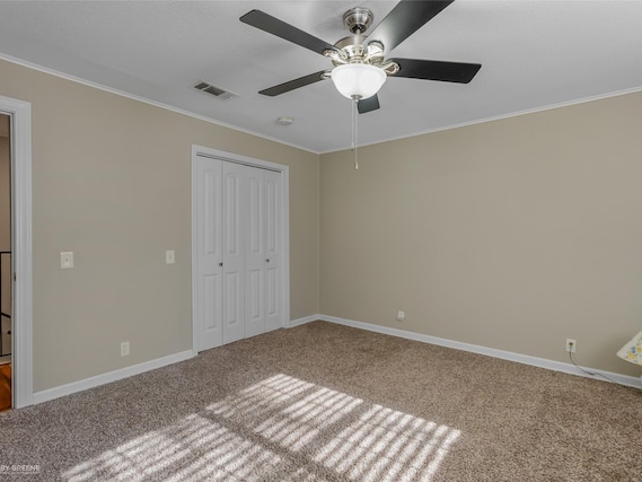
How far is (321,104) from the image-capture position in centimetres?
321

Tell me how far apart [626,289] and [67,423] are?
170 inches

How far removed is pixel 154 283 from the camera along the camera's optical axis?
325cm

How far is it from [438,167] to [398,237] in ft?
3.05

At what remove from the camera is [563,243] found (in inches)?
127

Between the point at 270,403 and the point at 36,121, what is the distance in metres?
2.68

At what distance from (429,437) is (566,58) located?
2.63 m

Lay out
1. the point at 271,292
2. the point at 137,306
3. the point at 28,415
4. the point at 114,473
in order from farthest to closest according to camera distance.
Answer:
1. the point at 271,292
2. the point at 137,306
3. the point at 28,415
4. the point at 114,473

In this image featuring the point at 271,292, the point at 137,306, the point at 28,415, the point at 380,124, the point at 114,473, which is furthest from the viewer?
the point at 271,292

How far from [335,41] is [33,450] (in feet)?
9.79

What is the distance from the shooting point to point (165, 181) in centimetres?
332

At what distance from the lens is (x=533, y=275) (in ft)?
11.1

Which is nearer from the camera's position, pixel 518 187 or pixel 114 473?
pixel 114 473

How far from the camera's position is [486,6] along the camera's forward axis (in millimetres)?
1815

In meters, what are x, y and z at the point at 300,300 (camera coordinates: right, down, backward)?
(-0.28, 0.83, -4.87)

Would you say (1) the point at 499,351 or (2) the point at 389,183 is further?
(2) the point at 389,183

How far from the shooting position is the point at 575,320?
3181mm

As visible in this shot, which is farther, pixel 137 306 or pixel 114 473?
pixel 137 306

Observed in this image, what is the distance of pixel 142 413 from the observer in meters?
2.43

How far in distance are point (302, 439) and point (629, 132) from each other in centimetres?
348

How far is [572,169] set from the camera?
317cm

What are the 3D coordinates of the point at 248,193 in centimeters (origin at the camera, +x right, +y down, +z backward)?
(-87, -57, -421)

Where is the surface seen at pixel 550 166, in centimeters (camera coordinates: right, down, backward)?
(212, -69, -328)
